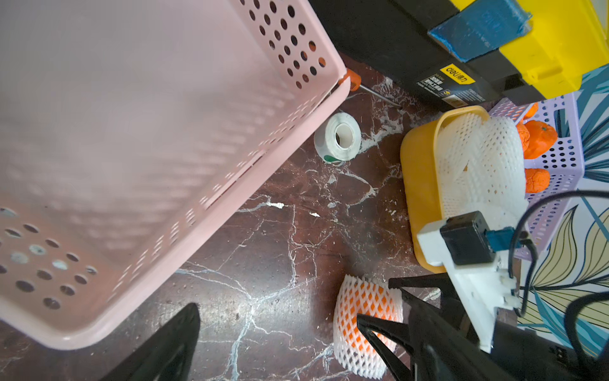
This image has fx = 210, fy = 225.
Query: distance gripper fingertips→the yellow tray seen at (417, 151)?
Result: It's 11.0 in.
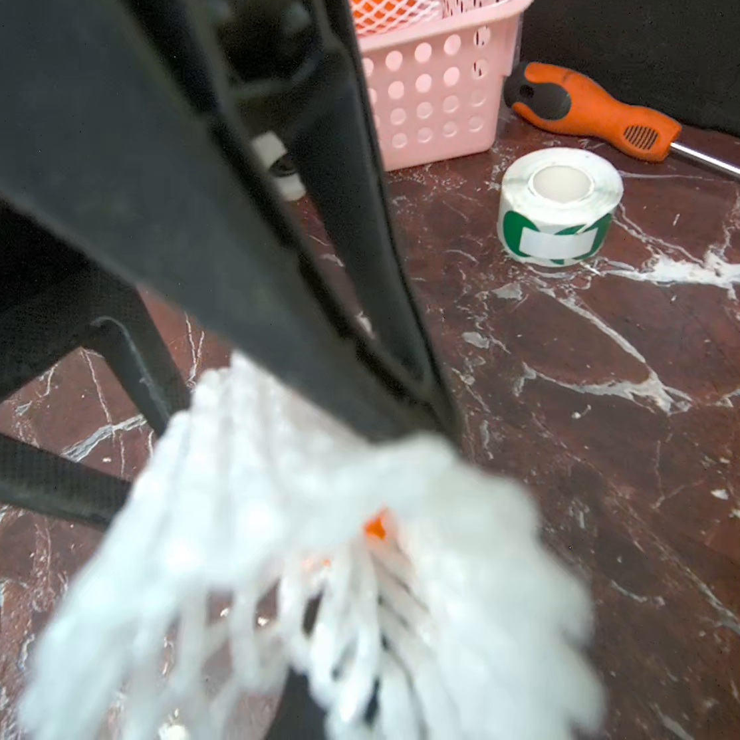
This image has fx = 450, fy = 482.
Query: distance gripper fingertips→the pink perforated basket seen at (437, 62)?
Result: It's 9.1 in.
